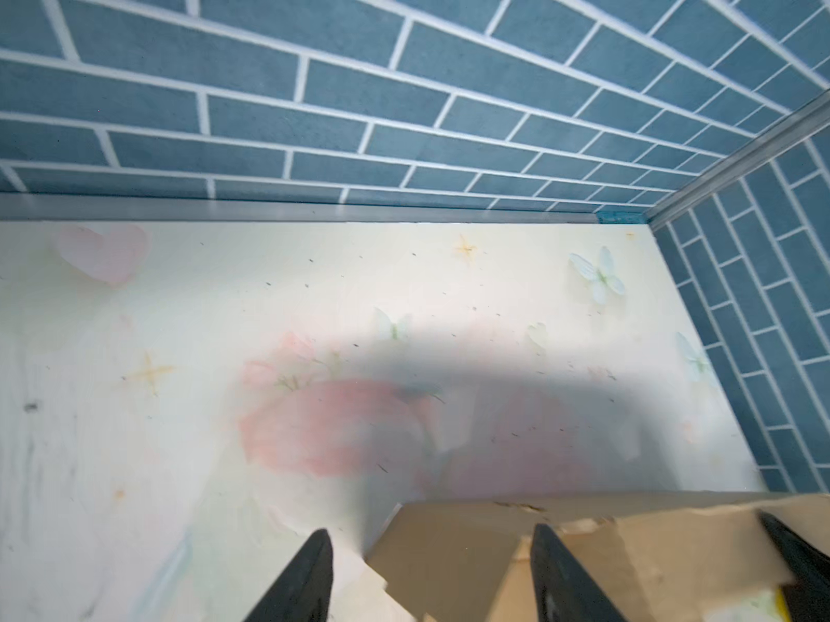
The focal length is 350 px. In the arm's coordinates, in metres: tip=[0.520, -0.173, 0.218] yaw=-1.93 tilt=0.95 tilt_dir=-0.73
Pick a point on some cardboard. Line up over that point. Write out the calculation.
Cardboard: pixel (679, 553)
Going straight down, the gripper lands at: (301, 514)
Gap right in the image ≈ 0.187 m
Gap up in the image ≈ -0.021 m
Image right, in the arm's axes = (cos(yaw), sin(yaw)) = (cos(-1.93), sin(-1.93)) = (-0.352, -0.936)
Image up, in the arm's axes = (-sin(yaw), cos(yaw)) = (0.936, -0.352)
Move = gap right × image right + gap up × image up = 0.187 × (-0.352, -0.936) + (-0.021) × (0.936, -0.352) = (-0.085, -0.168) m
Target = tip + move = (0.520, -0.173) + (-0.085, -0.168) = (0.435, -0.341) m
Length of the move = √((-0.085)² + (-0.168)²) = 0.188 m
Already lined up (within 0.02 m)? 0.188 ≥ 0.02, so no
